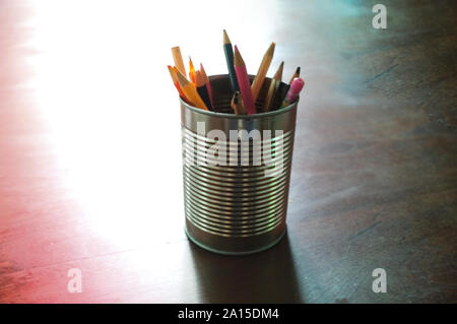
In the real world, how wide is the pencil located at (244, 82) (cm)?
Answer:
~0.7 centimetres
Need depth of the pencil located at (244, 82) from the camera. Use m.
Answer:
~0.621 metres
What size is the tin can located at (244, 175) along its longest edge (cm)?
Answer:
~11.9 centimetres
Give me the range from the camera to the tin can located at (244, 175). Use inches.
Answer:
~24.9 inches
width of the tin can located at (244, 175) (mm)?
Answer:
~70 millimetres
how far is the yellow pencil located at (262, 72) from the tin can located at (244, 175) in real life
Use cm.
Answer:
~7.0 centimetres
